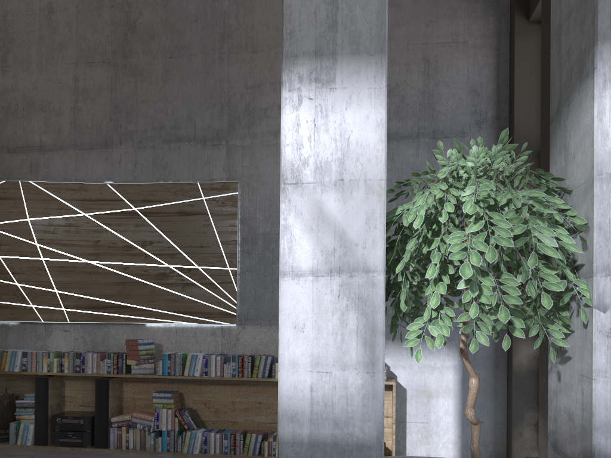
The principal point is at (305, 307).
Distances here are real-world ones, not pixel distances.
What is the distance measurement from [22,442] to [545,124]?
5.84m

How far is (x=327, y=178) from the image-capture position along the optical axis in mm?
2002

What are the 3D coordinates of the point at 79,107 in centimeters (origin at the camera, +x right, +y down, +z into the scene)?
(-251, -222, 579)

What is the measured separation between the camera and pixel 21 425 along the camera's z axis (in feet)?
18.2

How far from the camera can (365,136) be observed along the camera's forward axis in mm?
1986

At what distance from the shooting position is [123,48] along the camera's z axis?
5728mm

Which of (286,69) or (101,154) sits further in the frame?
(101,154)

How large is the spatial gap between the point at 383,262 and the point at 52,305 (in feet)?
15.8

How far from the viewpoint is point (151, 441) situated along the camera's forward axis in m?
5.35

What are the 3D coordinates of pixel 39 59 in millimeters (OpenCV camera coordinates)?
(-2976, -2776, 5858)

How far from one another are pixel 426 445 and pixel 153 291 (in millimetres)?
3256

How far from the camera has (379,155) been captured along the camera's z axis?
1977 mm

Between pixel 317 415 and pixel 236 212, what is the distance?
3870 mm

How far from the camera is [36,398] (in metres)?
5.53

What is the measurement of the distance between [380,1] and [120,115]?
4.50 metres

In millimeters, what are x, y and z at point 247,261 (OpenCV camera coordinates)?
(-614, -489, 5526)

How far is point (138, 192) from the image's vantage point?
5651 mm

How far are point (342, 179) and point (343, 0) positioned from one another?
0.69 metres

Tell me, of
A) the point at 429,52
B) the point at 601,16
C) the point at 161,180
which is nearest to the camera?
the point at 601,16

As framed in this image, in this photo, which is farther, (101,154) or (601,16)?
(101,154)

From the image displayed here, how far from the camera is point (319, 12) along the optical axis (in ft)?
6.60

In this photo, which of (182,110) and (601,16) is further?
(182,110)

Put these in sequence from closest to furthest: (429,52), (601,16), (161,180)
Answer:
1. (601,16)
2. (429,52)
3. (161,180)
